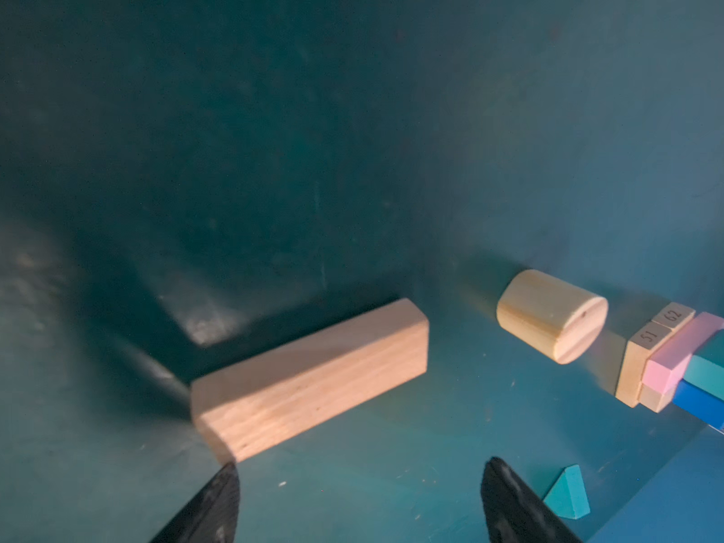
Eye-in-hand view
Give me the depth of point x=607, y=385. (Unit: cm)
24.5
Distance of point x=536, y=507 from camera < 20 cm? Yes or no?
Yes
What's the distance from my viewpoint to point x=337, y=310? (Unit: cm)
10.3
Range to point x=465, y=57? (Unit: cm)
9.0
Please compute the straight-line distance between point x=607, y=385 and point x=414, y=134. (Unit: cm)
27.3
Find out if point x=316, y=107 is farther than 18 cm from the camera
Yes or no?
No
